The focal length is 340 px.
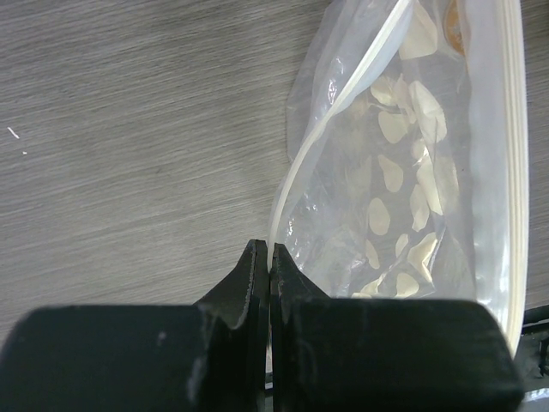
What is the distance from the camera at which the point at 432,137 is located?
29.8cm

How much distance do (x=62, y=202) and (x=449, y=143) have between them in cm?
35.4

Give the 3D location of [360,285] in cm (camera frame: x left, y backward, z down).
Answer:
(-8.5, -33.3, 7.7)

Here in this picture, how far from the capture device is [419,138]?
0.979 ft

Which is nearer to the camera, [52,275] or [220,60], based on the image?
[220,60]

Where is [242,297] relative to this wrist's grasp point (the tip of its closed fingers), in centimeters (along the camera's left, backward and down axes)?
(0.5, 6.4, 0.4)

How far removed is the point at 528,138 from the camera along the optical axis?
32.6cm

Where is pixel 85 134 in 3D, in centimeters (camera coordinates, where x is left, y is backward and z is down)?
(16.2, -28.5, -6.3)

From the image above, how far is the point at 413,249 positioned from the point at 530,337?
0.251m

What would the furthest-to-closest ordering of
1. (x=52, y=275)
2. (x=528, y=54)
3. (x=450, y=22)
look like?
1. (x=52, y=275)
2. (x=528, y=54)
3. (x=450, y=22)

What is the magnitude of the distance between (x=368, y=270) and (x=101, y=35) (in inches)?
12.11

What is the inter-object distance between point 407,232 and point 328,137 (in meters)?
0.119

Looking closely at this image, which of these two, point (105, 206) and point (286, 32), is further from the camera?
point (105, 206)

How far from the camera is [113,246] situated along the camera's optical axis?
327 millimetres

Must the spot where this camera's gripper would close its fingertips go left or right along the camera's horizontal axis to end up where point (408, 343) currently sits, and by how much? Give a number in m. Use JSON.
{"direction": "right", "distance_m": 0.016}

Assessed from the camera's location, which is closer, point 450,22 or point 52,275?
point 450,22

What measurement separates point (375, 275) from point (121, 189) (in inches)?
10.01

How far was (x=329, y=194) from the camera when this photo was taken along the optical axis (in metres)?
0.315

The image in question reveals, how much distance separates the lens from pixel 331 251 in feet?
1.075

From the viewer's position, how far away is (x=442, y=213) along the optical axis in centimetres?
31.4

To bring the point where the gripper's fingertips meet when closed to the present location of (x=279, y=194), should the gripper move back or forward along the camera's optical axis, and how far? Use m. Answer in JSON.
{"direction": "forward", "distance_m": 0.167}

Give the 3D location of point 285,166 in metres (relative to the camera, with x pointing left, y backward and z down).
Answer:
(-0.009, -0.312, -0.038)

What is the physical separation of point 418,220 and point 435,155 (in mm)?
62

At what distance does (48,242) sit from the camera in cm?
31.9

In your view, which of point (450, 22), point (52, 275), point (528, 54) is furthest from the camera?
point (52, 275)

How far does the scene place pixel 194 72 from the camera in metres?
0.275

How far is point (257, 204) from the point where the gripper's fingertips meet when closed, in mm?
176
